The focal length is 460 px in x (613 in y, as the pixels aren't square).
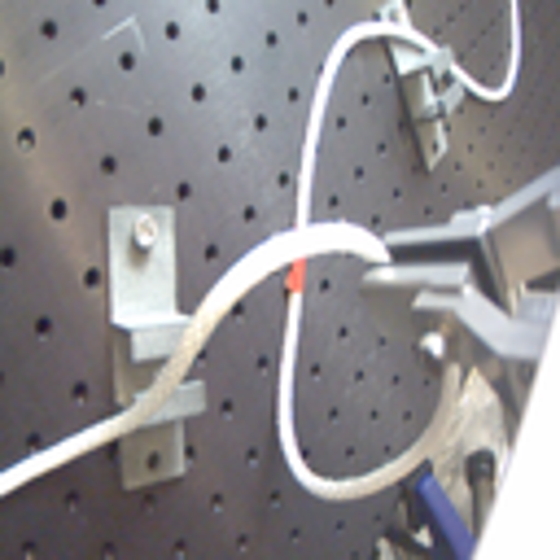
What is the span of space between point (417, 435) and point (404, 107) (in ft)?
0.542

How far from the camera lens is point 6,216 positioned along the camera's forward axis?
14.9 cm

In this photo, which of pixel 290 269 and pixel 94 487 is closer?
pixel 94 487

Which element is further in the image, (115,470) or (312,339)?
(312,339)

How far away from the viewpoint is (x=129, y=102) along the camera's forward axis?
0.582 feet

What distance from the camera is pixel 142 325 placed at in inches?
6.23

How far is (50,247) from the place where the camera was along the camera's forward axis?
0.525ft

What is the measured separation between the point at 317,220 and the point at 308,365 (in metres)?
0.057

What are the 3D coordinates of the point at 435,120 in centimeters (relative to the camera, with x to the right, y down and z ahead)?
(9.6, -7.8, 27.4)

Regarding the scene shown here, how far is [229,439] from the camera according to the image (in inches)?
8.28

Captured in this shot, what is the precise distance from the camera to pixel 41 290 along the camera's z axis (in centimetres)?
15.8

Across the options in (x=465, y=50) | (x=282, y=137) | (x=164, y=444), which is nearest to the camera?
(x=164, y=444)

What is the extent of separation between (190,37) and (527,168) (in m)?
0.354

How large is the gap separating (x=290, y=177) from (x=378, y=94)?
0.266ft

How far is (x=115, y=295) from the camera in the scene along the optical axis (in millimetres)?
173

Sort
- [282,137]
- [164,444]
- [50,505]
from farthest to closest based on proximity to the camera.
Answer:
1. [282,137]
2. [164,444]
3. [50,505]

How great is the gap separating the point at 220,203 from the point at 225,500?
10.5 cm

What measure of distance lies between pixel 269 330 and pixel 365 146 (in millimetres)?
102

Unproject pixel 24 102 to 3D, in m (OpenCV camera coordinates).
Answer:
(-0.099, -0.052, 0.151)

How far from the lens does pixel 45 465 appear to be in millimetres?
150

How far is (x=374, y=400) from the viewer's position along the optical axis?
0.270m

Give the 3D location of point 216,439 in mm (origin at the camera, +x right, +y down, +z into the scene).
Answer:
(-31, 54, 206)

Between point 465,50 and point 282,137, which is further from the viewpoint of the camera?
point 465,50
